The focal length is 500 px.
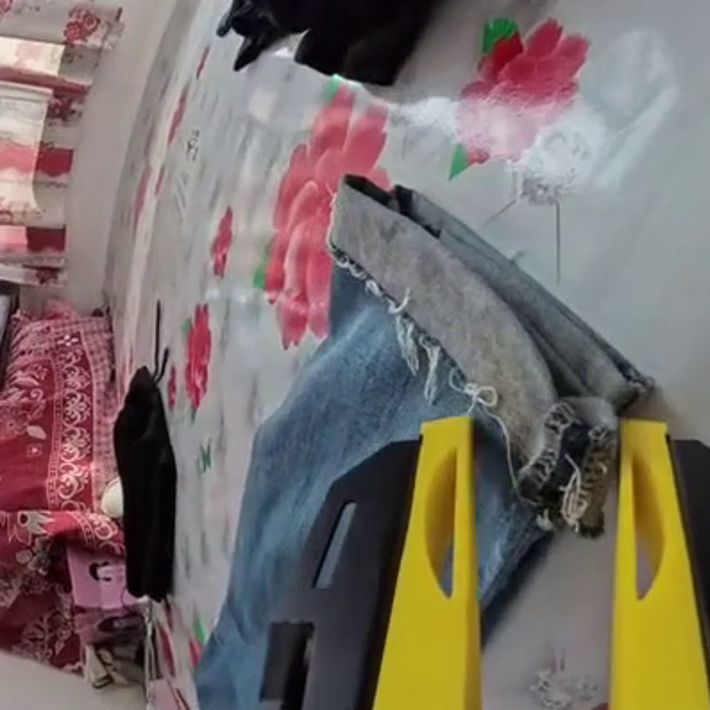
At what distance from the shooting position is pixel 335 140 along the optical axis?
0.46 meters

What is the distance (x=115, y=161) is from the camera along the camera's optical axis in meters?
2.10

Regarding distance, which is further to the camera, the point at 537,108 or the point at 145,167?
the point at 145,167

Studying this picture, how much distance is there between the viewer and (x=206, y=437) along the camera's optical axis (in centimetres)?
75.6

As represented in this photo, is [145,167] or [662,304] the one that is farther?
[145,167]

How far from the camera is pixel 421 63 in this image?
35.4 centimetres

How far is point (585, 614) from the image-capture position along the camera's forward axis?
0.682ft

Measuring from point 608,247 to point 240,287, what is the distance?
1.669 feet

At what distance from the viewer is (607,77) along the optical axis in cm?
21.4

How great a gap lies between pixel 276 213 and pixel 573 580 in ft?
1.58

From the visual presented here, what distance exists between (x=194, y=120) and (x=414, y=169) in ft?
3.22

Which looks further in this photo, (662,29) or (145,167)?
(145,167)

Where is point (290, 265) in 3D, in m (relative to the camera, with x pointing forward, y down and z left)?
(0.510, -0.088, 0.066)

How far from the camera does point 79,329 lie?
2108mm

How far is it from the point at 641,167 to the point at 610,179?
0.02m

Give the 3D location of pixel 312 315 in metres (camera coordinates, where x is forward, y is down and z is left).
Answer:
(0.456, -0.035, 0.039)

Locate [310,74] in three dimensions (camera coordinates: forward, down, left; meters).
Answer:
(0.543, -0.315, 0.067)

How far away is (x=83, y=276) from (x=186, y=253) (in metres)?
1.60

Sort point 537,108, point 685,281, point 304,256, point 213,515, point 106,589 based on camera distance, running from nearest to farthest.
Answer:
point 685,281
point 537,108
point 304,256
point 213,515
point 106,589

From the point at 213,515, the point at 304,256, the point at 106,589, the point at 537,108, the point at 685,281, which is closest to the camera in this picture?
the point at 685,281

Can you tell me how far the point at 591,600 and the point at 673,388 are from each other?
0.374 ft

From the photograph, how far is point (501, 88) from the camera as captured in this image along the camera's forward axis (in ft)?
0.91

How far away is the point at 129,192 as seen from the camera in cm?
204.4
